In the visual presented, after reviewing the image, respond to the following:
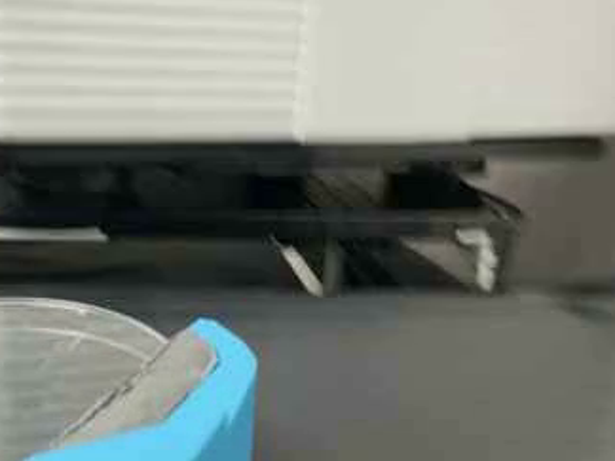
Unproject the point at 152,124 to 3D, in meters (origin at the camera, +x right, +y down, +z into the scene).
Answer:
(-0.058, -0.040, 0.320)

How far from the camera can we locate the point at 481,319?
0.901ft

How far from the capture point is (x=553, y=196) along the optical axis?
0.527m

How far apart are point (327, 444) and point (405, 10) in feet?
0.706

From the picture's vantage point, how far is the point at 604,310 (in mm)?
292

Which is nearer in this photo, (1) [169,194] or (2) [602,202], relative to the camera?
(1) [169,194]

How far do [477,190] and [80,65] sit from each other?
0.771 ft

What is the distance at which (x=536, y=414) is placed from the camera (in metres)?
0.213

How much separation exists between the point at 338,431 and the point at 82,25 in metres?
0.180

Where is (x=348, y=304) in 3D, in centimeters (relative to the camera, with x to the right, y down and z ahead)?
(1.3, 2.4, 27.8)

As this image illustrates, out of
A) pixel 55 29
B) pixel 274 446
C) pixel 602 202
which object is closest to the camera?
pixel 274 446

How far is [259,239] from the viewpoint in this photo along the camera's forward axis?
0.392m

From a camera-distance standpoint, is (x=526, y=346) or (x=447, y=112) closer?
(x=526, y=346)

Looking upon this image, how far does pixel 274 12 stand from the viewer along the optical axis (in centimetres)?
32.8

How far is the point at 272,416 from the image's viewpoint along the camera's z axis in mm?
198

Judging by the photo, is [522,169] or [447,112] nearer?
[447,112]

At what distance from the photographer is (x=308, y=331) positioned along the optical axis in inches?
9.90

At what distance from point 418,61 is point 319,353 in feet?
0.553

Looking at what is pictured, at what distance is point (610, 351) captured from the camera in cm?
25.8

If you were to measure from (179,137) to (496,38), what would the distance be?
144 millimetres

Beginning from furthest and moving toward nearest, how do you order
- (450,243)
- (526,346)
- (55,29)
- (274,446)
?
(450,243) > (55,29) > (526,346) > (274,446)

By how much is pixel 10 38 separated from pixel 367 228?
186 mm

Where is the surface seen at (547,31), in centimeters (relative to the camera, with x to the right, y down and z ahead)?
(10.2, -8.5, 38.5)
